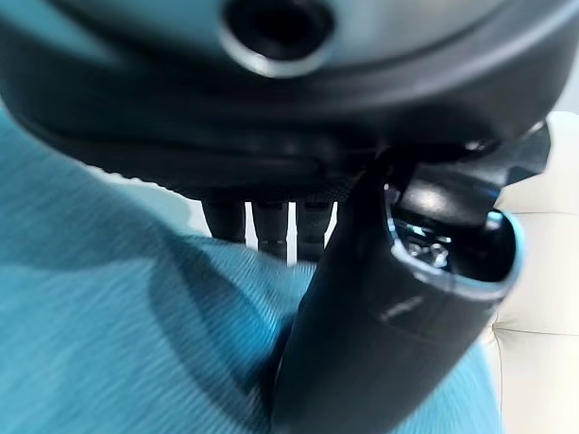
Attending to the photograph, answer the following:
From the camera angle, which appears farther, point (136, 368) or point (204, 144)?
point (136, 368)

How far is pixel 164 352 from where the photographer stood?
0.087 m

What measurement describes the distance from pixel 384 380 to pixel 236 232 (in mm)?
84

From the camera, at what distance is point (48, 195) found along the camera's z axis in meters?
0.097

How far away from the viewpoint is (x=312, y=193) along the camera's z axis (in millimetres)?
88

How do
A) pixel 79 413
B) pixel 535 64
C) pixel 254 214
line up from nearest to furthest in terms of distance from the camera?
pixel 535 64, pixel 79 413, pixel 254 214

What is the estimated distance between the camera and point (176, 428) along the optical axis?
7.8 centimetres

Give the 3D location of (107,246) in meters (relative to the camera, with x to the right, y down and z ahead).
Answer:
(-0.059, 0.010, 0.097)

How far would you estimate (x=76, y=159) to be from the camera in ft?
0.232

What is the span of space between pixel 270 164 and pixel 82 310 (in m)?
0.070

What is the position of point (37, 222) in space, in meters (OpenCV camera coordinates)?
(-0.076, 0.002, 0.091)

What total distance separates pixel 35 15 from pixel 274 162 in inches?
1.75

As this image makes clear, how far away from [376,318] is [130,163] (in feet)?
0.220

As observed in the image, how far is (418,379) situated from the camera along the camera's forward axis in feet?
0.223

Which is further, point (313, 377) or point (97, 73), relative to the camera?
point (313, 377)

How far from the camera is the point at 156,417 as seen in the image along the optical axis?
0.078 m

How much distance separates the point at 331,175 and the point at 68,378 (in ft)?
0.285

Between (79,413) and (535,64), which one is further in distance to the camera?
(79,413)

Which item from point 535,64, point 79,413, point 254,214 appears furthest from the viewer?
point 254,214

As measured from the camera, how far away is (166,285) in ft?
0.316

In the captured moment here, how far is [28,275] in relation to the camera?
8.4 centimetres

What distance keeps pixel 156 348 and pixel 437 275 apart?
8.2 cm

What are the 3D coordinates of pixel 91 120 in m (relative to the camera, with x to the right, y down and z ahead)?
(-0.039, -0.019, 0.060)
